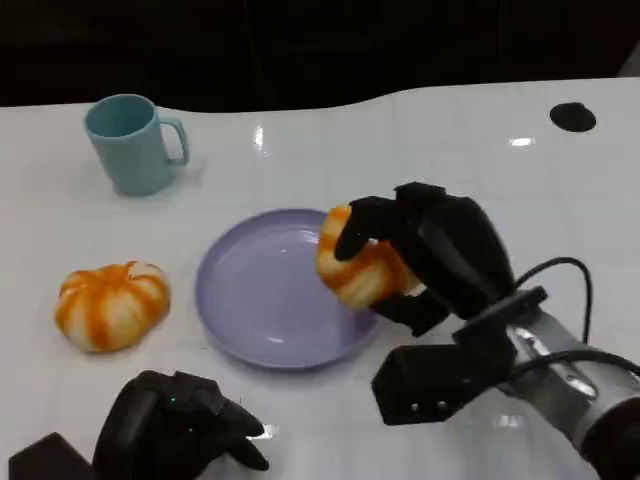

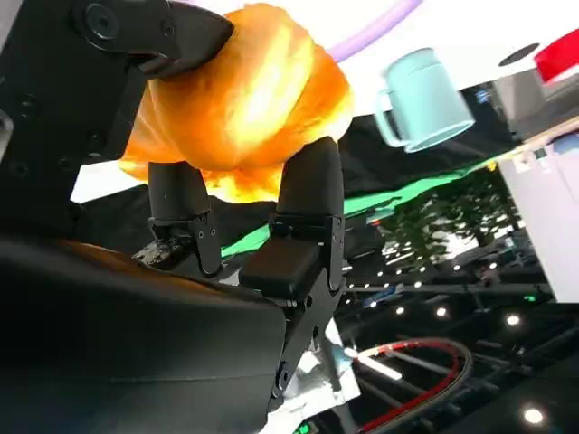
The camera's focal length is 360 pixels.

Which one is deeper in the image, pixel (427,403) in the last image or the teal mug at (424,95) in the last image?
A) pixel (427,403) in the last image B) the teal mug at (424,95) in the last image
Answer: A
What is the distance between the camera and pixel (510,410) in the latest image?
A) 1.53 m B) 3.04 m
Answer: B
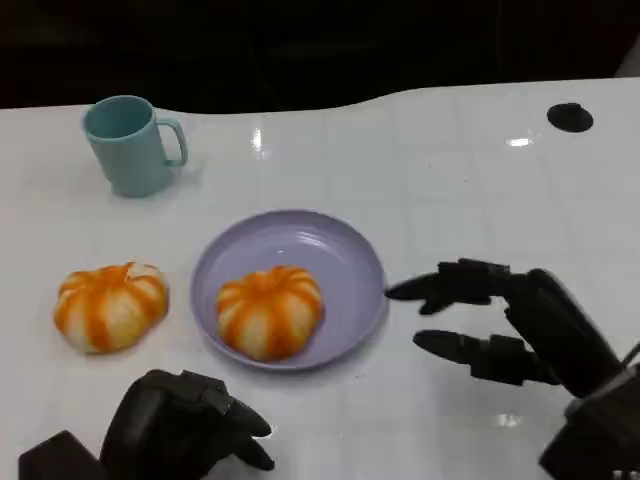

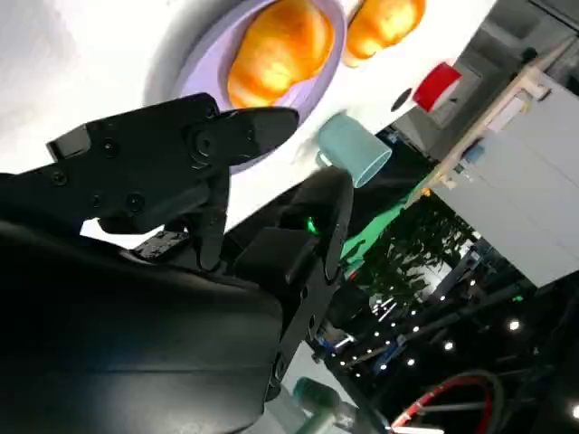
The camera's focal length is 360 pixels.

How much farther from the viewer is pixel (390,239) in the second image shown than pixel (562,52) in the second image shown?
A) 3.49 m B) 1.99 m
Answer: A
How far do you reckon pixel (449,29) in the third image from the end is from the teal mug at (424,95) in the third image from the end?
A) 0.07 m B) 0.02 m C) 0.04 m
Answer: A
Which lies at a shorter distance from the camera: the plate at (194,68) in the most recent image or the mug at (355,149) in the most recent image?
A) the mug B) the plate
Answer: B
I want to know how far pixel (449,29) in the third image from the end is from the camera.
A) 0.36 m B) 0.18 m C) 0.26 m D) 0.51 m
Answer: A
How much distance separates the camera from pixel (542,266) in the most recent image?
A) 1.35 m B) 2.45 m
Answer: B
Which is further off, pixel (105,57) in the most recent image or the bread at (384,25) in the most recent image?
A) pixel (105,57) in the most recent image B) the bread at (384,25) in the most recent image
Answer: B
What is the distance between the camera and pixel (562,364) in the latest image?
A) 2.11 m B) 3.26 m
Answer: B
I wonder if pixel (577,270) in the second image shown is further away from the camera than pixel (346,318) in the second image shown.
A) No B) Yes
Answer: A
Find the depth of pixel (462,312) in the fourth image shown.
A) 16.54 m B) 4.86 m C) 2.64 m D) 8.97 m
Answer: B
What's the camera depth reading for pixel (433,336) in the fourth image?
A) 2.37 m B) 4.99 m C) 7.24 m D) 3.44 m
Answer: B
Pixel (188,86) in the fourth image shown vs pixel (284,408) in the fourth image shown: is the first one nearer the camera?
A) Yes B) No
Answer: A
